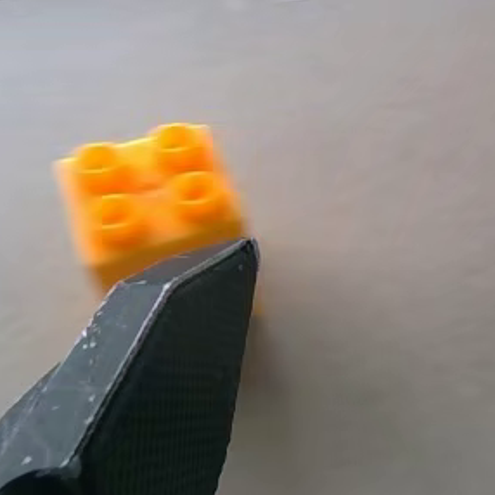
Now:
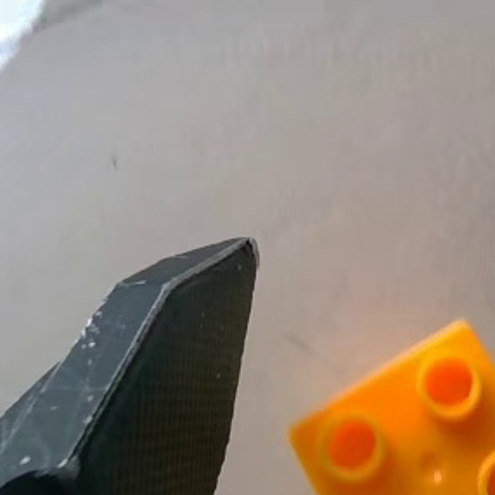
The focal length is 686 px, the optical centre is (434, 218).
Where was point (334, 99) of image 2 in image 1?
[217, 50]
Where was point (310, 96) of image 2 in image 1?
[201, 46]
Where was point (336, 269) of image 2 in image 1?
hidden
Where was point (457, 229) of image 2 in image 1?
[278, 123]
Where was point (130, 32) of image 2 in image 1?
[88, 0]
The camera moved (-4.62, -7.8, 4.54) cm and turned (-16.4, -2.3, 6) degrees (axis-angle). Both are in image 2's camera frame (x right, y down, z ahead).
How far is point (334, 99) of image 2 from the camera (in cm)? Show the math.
In image 1: (217, 50)
Lens distortion: small
Corrected for the turn = (217, 50) rotated by (16.4, 2.3, -6) degrees = (195, -150)
Parallax in y = -150 - 99 = -249 px
Pixels from centre = -150 - 218 = -368 px
Depth = (focal length · move down - pixels from centre · move ahead) / parallax = (686 · (-7.8) - (-368) · 4.54) / (-249) = (-5350.8 - (-1670.72)) / (-249) = -3680.08 / (-249) = 14.8 cm
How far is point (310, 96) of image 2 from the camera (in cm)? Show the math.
In image 1: (201, 46)
Lens distortion: small
Corrected for the turn = (201, 46) rotated by (16.4, 2.3, -6) degrees = (177, -153)
Parallax in y = -153 - 96 = -249 px
Pixels from centre = -153 - 218 = -371 px
Depth = (focal length · move down - pixels from centre · move ahead) / parallax = (686 · (-7.8) - (-371) · 4.54) / (-249) = (-5350.8 - (-1684.34)) / (-249) = -3666.46 / (-249) = 14.7 cm
